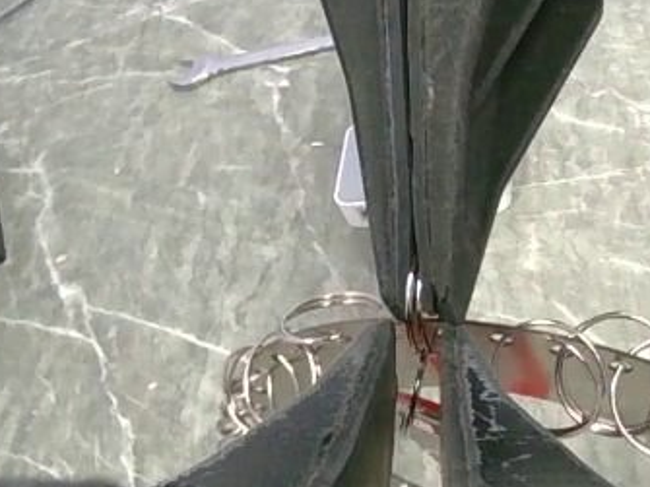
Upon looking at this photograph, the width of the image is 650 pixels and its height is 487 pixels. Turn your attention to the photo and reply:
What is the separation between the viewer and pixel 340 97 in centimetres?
59.1

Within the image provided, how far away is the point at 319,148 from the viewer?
56.8 cm

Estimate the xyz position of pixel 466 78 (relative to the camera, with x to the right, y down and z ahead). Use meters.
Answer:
(0.022, -0.026, 0.129)

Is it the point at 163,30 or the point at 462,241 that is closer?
the point at 462,241

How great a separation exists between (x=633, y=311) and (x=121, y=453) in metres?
0.287

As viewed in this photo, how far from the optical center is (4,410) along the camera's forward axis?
529 mm

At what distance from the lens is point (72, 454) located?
0.491m

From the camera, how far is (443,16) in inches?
4.95

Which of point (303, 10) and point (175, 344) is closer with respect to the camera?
point (175, 344)

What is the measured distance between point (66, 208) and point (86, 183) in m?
0.024

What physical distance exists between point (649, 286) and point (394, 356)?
1.079 feet

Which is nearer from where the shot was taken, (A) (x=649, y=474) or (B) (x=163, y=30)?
(A) (x=649, y=474)

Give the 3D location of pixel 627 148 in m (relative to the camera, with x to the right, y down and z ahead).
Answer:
(0.179, -0.056, 0.475)

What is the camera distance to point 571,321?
0.424 metres

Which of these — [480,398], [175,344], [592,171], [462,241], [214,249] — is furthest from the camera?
[214,249]

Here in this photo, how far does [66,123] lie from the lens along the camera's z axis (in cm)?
68.3

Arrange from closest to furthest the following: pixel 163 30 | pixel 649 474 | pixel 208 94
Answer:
pixel 649 474, pixel 208 94, pixel 163 30

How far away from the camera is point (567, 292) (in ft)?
1.423

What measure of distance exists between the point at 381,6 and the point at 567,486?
0.081m

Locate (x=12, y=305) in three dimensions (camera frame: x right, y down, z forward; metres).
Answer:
(-0.200, 0.041, 0.582)

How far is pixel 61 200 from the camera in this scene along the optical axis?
62.9 cm

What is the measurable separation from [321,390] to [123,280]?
46.6cm
